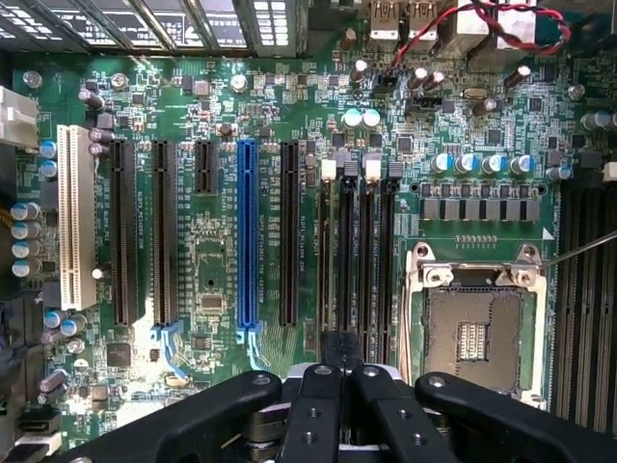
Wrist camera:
The image puts point (433, 49) at a depth of 18 centimeters.
The image puts point (221, 223) at a depth of 19 centimeters.
The image puts point (27, 146) at a depth of 18 centimeters.
The image puts point (276, 226) at a depth of 19 centimeters.
The image puts point (580, 132) at a depth of 19 centimeters.
The image puts point (600, 371) at a depth of 20 centimeters.
Going straight from point (433, 49) to point (276, 226) covers 12 centimeters.
The Euclidean distance from point (580, 132) to point (99, 341) measures 27 centimeters.
